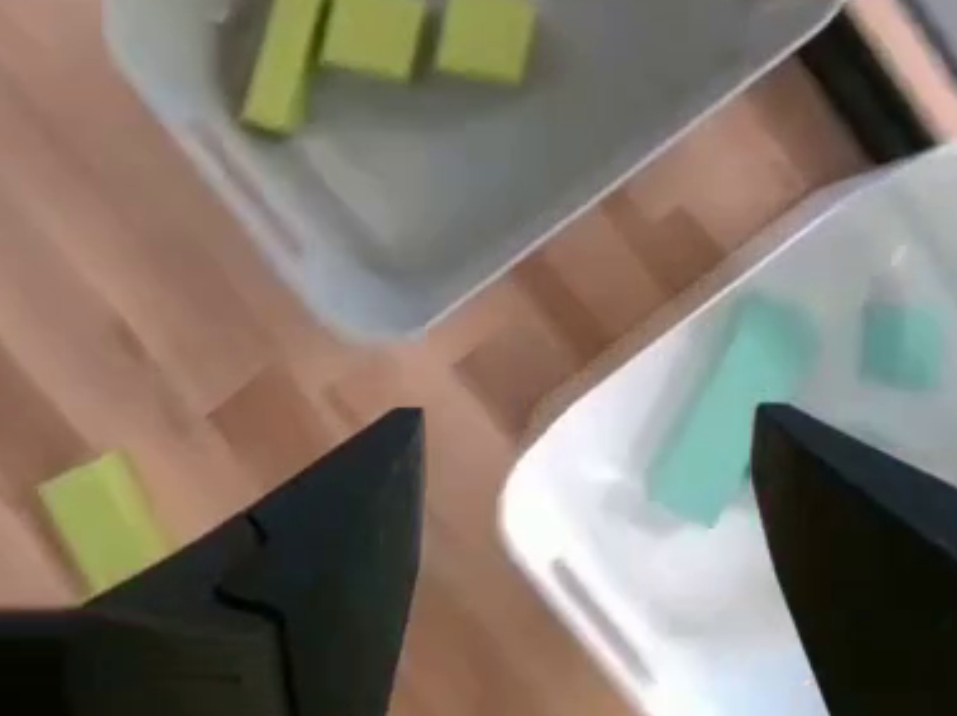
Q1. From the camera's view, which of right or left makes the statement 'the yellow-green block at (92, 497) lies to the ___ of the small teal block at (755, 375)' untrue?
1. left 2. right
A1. 2. right

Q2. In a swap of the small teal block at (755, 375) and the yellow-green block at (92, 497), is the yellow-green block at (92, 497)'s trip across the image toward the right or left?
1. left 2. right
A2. 2. right

